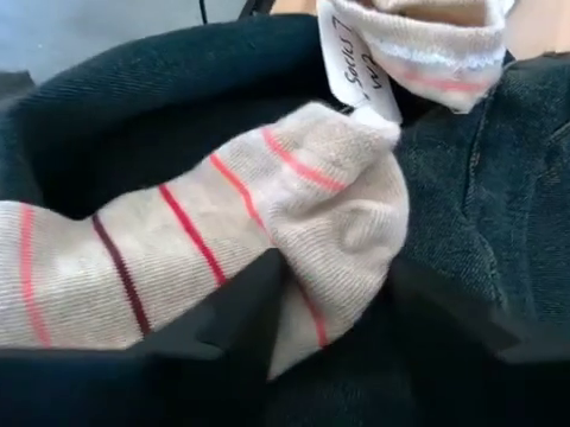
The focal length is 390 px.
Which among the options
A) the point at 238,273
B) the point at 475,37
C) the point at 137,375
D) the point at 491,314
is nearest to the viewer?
the point at 137,375

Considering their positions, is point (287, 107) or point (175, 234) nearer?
point (175, 234)

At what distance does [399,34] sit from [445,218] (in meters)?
0.061

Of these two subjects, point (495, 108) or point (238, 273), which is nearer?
point (238, 273)

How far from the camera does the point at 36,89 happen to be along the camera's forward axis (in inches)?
4.44

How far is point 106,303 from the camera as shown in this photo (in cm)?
9.5

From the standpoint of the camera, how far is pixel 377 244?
0.324 ft

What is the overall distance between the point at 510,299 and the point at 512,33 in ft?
0.709

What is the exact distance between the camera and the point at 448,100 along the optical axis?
4.80 inches

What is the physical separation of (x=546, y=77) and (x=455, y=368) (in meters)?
0.118

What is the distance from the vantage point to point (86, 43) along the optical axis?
1157mm

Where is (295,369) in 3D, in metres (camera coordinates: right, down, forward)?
(0.003, 0.040, 0.098)

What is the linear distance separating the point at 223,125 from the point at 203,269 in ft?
0.206

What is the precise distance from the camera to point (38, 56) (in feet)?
3.812

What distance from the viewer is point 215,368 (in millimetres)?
52

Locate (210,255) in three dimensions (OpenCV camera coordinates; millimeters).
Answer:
(-19, 11, 100)

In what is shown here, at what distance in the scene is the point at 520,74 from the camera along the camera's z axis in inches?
5.20

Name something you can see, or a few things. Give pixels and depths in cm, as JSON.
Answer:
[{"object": "paper tag", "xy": [352, 59], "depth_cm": 13.1}]
